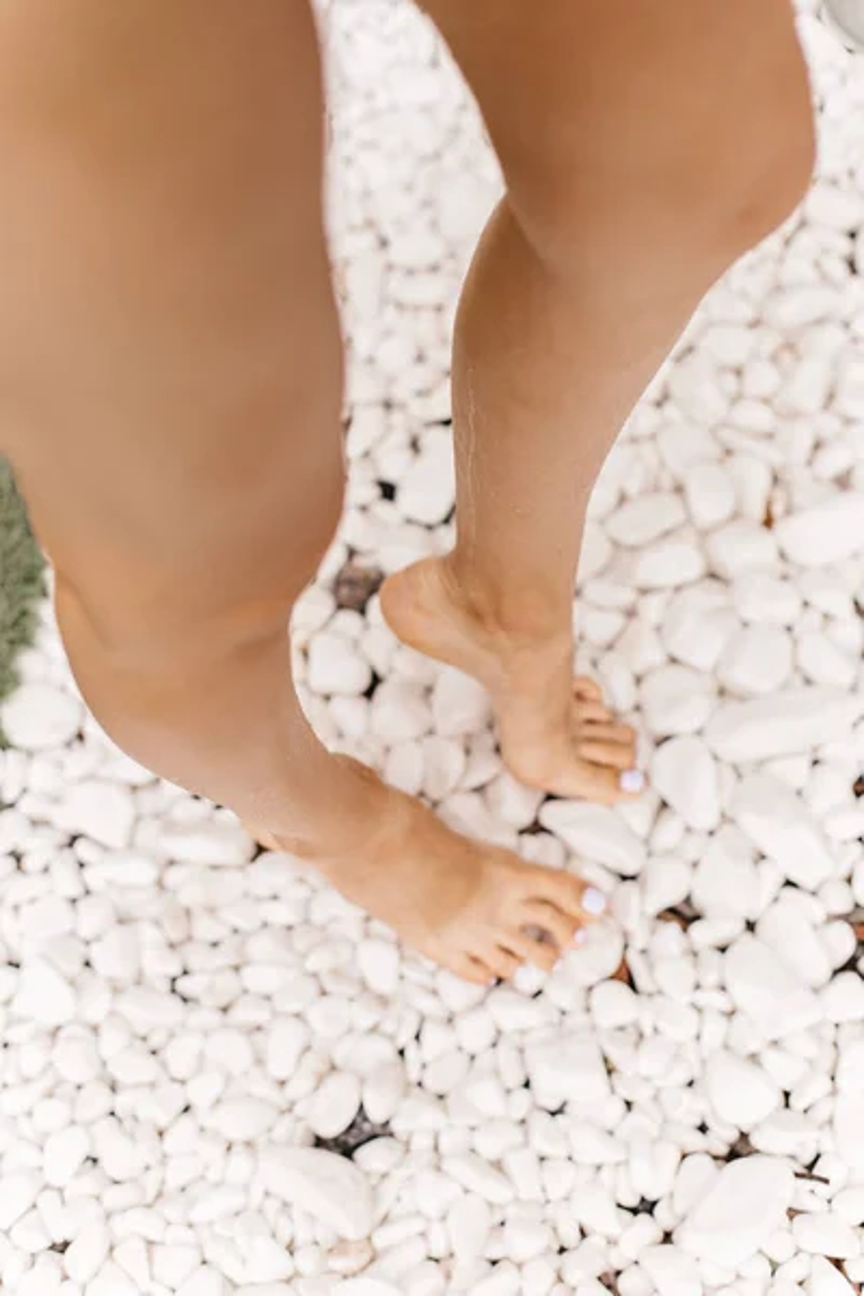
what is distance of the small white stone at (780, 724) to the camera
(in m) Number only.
1.215

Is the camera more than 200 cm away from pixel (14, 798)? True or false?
false

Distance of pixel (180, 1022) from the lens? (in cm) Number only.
118.1

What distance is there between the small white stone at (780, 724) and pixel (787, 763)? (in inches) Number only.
0.9

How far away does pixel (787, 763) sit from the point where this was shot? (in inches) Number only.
47.9

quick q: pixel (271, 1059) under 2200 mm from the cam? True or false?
true

